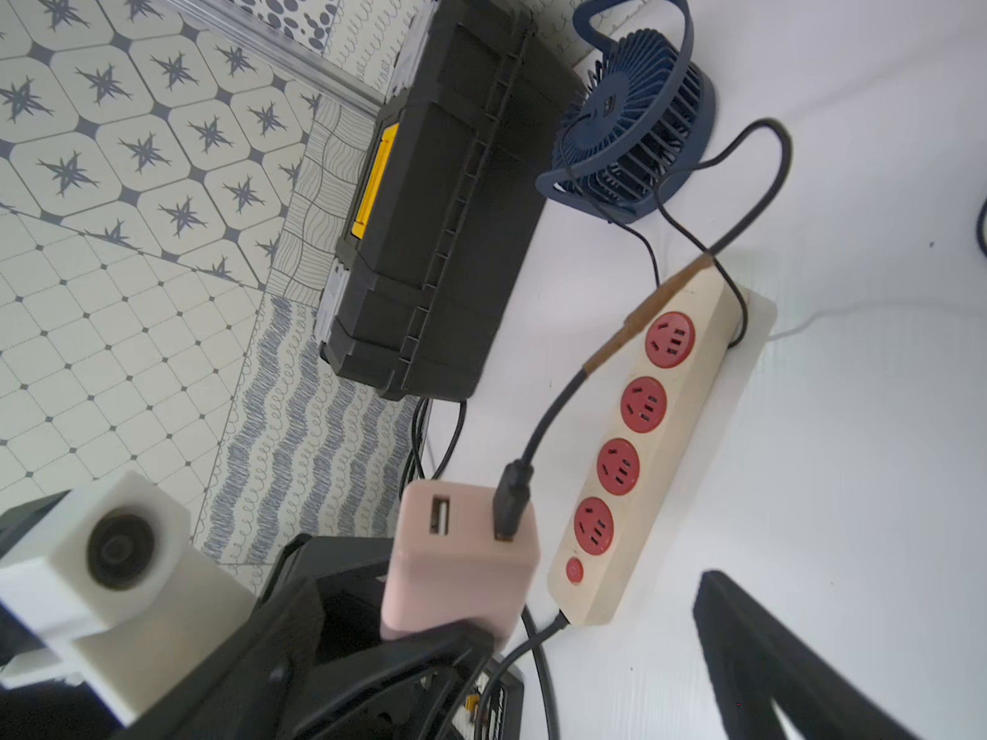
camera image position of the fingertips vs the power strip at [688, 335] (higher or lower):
lower
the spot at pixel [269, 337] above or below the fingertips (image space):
above
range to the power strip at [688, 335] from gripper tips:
22.4 centimetres
